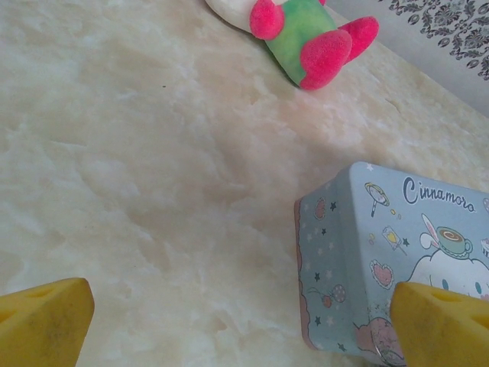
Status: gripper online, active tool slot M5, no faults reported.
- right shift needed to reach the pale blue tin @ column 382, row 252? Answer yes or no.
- Yes.
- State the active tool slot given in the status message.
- M5
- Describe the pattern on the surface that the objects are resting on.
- It has a cream and beige marbled pattern with cloudy veining.
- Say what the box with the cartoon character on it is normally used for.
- Storing small items
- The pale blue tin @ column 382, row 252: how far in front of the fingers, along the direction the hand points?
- 8.5 cm.
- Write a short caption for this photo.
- Cartoon tin and plush toy on a marbled surface
